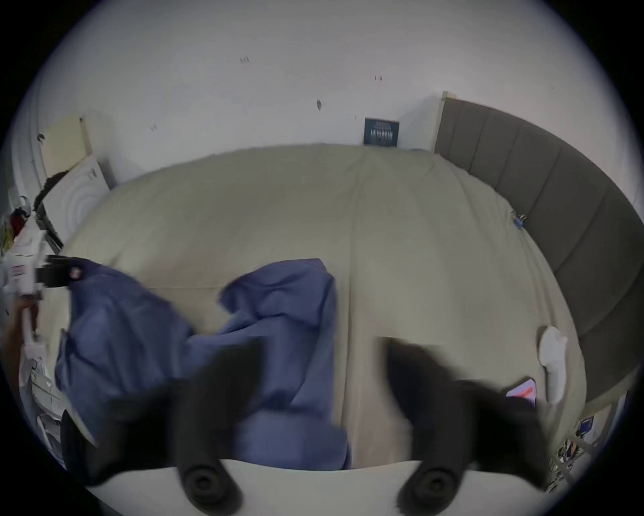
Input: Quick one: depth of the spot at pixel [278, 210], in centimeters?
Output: That's 34.4 centimeters.
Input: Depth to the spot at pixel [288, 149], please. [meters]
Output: I'd estimate 0.627 meters.
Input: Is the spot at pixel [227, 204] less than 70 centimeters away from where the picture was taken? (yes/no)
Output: Yes
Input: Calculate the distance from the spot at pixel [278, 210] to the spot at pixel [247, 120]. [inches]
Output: approx 29.2 inches
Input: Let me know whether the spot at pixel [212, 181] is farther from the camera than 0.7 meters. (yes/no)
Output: No
